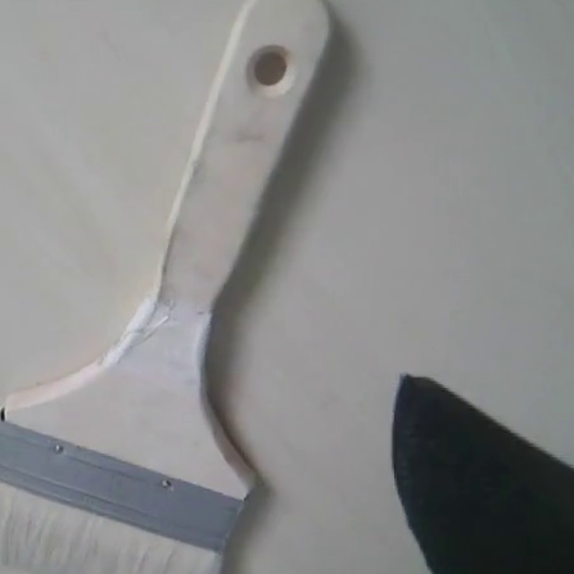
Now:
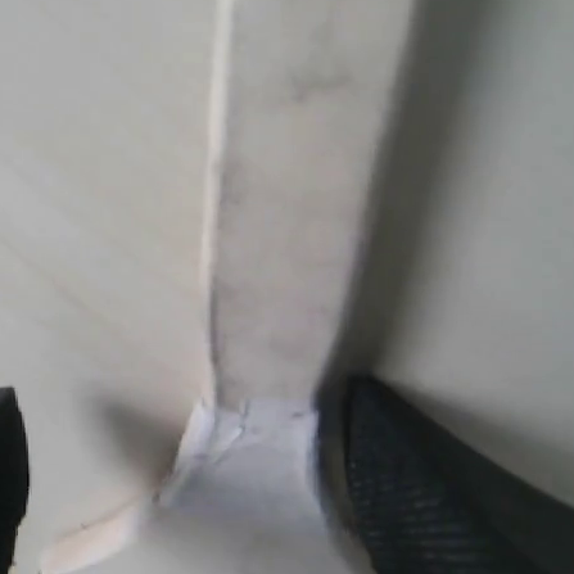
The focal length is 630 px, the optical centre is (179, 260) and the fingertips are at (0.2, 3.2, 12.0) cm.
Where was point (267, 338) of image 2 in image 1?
[195, 263]
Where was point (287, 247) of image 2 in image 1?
[218, 212]
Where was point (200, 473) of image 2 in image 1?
[136, 342]
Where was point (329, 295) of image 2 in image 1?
[233, 245]
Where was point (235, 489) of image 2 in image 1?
[153, 356]
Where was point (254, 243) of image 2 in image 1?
[203, 206]
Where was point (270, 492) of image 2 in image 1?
[173, 361]
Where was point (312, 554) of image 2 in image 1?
[187, 407]
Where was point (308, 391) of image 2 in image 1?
[209, 300]
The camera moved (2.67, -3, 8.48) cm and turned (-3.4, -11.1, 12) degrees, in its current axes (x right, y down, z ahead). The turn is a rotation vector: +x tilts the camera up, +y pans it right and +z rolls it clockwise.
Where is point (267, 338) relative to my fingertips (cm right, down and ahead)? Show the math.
Match in image 1: (195, 263)
Lens distortion: small
With the camera's turn undone = (195, 263) rotated by (3.4, 11.1, -12) degrees = (315, 209)
Shift in y = 209 − 338 = -129 px
Pixels from centre = 209 − 260 = -51 px
Depth = (focal length × move down − pixels from centre × move ahead) ÷ shift = (630 × (-3) − (-51) × 8.48) ÷ (-129) = (-1890 − (-432.48)) ÷ (-129) = -1457.52 ÷ (-129) = 11.3 cm
Right of the camera = (x − centre x) × depth ÷ focal length = (267 − 179) × 11.3 ÷ 630 = 1.6 cm
Down from the camera = (y − centre y) × depth ÷ focal length = (338 − 260) × 11.3 ÷ 630 = 1.4 cm
From the fingertips = (right, down, depth) − fingertips = (1.6, 1.4, 11.3) − (0.2, 3.2, 12.0) = (1.4, -1.8, -0.7) cm
Would closing now pinch that exact spot? no
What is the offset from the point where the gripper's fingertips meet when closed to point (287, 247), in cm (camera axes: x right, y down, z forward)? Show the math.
Match in image 1: (218, 212)
Lens distortion: small
With the camera's turn undone = (218, 212) rotated by (3.4, 11.1, -12) degrees = (328, 152)
Shift in y = 152 − 247 = -95 px
Pixels from centre = 152 − 260 = -108 px
Depth = (focal length × move down − pixels from centre × move ahead) ÷ shift = (630 × (-3) − (-108) × 8.48) ÷ (-95) = (-1890 − (-915.84)) ÷ (-95) = -974.16 ÷ (-95) = 10.3 cm
Right of the camera = (x − centre x) × depth ÷ focal length = (287 − 179) × 10.3 ÷ 630 = 1.8 cm
Down from the camera = (y − centre y) × depth ÷ focal length = (247 − 260) × 10.3 ÷ 630 = -0.2 cm
From the fingertips = (right, down, depth) − fingertips = (1.8, -0.2, 10.3) − (0.2, 3.2, 12.0) = (1.6, -3.4, -1.7) cm
Would closing now pinch that exact spot? no
